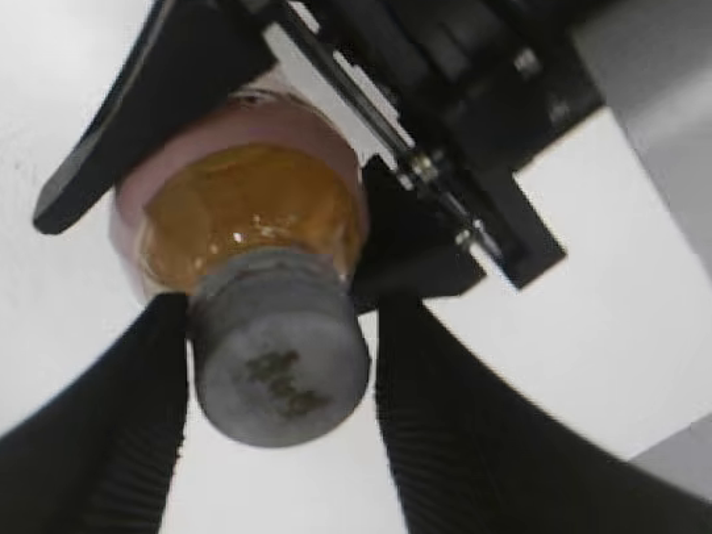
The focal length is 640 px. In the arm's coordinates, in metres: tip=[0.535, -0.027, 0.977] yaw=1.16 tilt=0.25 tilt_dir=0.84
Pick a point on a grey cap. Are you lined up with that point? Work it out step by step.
Grey cap: pixel (280, 371)
Going straight down, the gripper lands at: (287, 343)
Offset right in the picture: about -0.006 m
Offset up in the picture: about 0.012 m, after correcting for the viewing angle (in raw pixels, the point is below the landing spot)
Picture right, in the arm's axes = (cos(yaw), sin(yaw)) = (cos(1.16), sin(1.16)) = (0.399, 0.917)
Picture up, in the arm's axes = (-sin(yaw), cos(yaw)) = (-0.917, 0.399)
Move = offset right * picture right + offset up * picture up = -0.006 * (0.399, 0.917) + 0.012 * (-0.917, 0.399) = (-0.013, -0.001) m
Target = tip + move = (0.535, -0.027) + (-0.013, -0.001) = (0.522, -0.028) m
Length of the move = sqrt((-0.013)^2 + (-0.001)^2) = 0.013 m
Lined up (within 0.02 m)? 0.013 < 0.02, so yes
